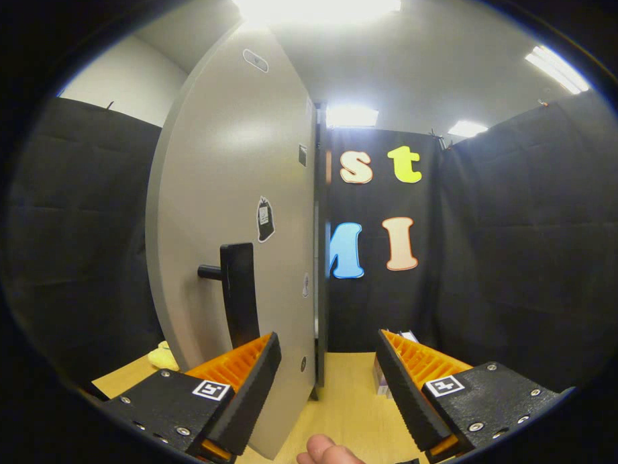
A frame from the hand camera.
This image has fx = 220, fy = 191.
The estimated depth of the spot at (373,226) from the camera is 41 inches.
The estimated depth of the spot at (337,309) from the camera is 41 inches.
The estimated depth of the spot at (435,182) from the camera is 40 inches.
The estimated depth of the spot at (417,228) from the camera is 40 inches.
